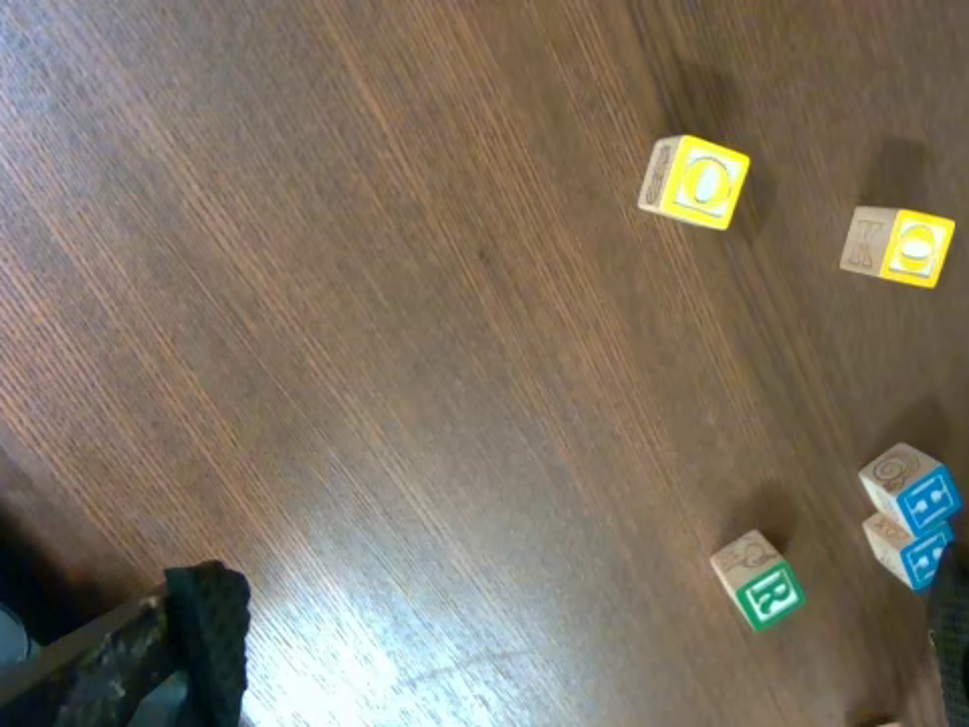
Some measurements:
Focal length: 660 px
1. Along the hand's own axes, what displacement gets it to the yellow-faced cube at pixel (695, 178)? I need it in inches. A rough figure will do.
right: 2 in, up: 1 in, forward: 8 in
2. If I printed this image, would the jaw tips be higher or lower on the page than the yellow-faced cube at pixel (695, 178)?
lower
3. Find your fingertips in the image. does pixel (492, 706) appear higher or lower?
lower
